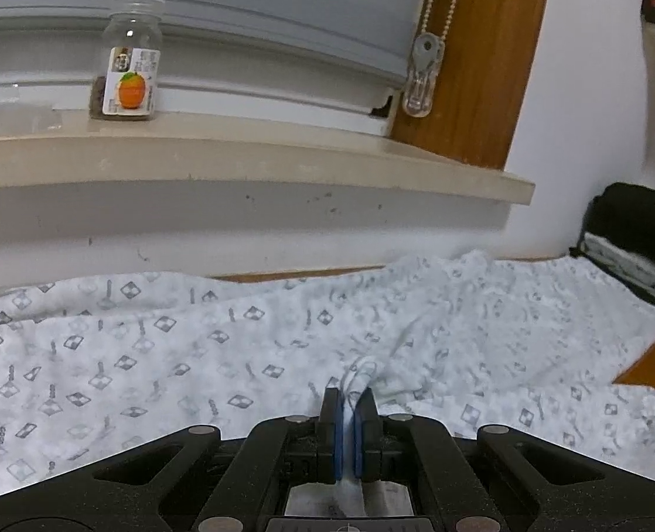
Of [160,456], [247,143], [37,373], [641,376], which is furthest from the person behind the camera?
[641,376]

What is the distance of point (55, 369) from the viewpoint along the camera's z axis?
0.186 metres

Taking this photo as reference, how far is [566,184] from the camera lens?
57.3 centimetres

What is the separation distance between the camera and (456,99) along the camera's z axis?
0.410 metres

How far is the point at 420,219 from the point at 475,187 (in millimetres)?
65

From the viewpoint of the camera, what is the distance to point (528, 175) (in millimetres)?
506

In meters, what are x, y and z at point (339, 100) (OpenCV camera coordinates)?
(0.011, -0.170, 0.434)

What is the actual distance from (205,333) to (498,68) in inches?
14.23

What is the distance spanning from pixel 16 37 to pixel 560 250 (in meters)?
0.745

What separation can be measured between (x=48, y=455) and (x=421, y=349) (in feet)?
0.707

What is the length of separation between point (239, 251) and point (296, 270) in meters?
0.057

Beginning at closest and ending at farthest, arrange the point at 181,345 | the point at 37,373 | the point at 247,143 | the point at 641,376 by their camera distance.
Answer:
the point at 37,373, the point at 181,345, the point at 247,143, the point at 641,376

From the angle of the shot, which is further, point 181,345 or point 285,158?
point 285,158

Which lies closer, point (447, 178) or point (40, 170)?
point (40, 170)

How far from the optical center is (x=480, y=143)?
1.364 feet

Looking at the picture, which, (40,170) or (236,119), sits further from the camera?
(236,119)

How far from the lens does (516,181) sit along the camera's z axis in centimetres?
43.5

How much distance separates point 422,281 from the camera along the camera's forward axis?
0.380m

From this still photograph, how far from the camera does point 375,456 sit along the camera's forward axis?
98mm

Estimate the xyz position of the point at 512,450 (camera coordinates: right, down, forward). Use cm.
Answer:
(3.9, 3.9, 8.1)

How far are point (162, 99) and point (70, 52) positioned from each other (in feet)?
0.304

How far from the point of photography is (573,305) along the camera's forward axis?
0.439 metres

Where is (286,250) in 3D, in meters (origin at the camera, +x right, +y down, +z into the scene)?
(-0.033, -0.013, 0.359)
